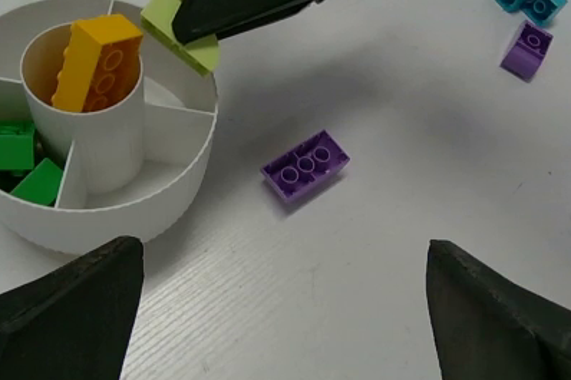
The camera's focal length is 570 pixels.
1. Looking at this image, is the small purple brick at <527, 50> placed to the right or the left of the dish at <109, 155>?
right
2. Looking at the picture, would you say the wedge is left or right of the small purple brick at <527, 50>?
left
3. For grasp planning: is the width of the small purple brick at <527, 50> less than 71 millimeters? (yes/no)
yes
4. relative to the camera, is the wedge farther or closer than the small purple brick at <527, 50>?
closer
